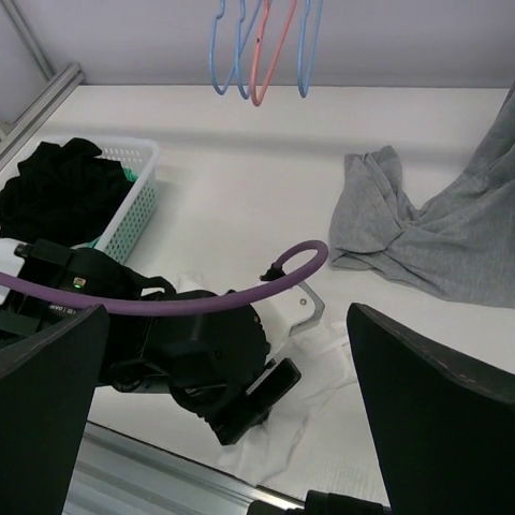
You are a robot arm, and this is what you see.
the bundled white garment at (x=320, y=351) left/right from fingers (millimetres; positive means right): 108
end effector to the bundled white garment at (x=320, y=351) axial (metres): 0.15
